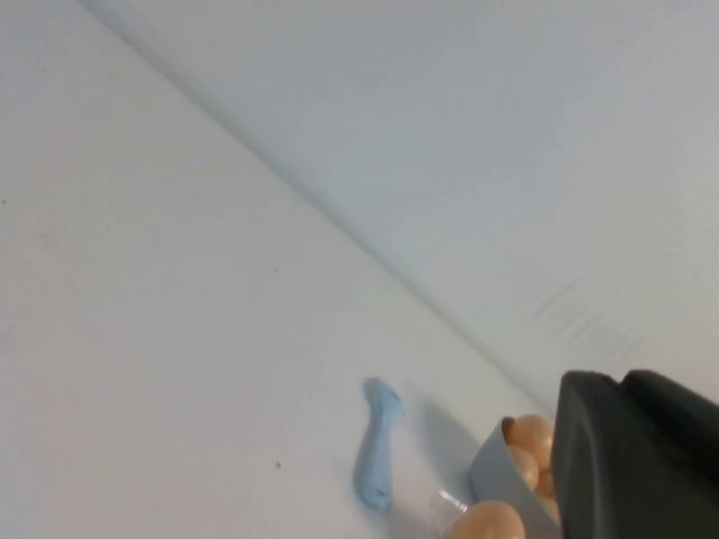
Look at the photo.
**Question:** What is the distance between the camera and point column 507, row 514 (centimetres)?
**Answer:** Its depth is about 41.3 cm.

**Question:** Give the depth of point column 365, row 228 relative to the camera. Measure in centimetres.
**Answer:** It's roughly 83.1 cm from the lens.

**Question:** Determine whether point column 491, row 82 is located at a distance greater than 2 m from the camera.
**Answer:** no

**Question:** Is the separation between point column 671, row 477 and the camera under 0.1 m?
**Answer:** yes

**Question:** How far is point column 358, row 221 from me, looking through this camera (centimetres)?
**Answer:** I'd say 82.7 cm.

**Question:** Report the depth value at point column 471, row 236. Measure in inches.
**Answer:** About 32.7 in.

